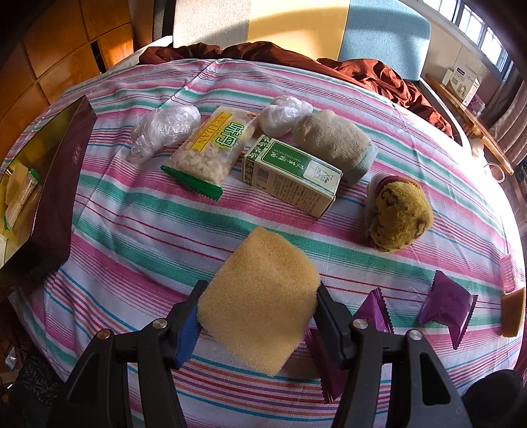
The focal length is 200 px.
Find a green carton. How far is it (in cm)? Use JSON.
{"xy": [291, 176], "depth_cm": 13.2}
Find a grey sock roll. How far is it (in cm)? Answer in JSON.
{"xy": [333, 143], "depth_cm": 14.8}
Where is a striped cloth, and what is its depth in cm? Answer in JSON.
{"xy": [148, 237], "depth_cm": 13.7}
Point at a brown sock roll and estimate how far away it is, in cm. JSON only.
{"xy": [400, 214], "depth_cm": 11.3}
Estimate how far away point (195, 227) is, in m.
0.14
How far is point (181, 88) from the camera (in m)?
0.23
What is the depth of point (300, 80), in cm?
25.4
